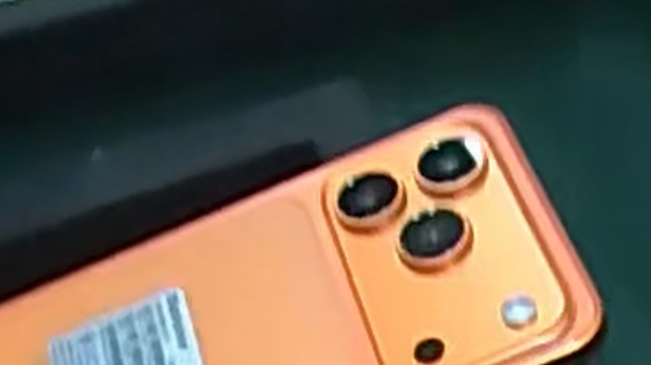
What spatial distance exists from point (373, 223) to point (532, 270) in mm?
43

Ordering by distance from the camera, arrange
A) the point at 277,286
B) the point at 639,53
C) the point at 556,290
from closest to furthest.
the point at 556,290
the point at 277,286
the point at 639,53

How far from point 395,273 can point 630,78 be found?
0.126 metres

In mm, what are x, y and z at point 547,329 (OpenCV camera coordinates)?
(46, 31, 270)

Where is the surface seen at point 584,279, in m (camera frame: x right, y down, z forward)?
(0.055, 0.021, 0.276)

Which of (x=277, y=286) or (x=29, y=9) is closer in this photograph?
(x=277, y=286)

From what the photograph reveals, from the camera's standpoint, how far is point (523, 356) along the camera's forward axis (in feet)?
0.882

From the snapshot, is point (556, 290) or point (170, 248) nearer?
point (556, 290)

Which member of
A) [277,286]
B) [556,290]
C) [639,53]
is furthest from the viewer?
[639,53]

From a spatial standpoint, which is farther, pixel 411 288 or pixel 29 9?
pixel 29 9

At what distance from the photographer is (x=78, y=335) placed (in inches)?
12.19

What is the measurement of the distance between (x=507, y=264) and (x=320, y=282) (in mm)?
44

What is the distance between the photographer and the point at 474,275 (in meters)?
0.284

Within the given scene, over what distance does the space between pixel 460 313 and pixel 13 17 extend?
0.194 meters

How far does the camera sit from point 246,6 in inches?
15.84

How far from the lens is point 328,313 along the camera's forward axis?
29.2 cm

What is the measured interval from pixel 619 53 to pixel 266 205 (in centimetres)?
13.2

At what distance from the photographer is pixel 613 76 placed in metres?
0.384

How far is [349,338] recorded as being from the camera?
285 millimetres

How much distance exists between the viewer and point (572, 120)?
376 millimetres

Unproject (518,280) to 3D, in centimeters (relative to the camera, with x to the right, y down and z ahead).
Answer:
(4.1, 2.1, 27.8)

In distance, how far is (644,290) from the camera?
0.336 meters

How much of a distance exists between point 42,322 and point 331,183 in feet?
0.256
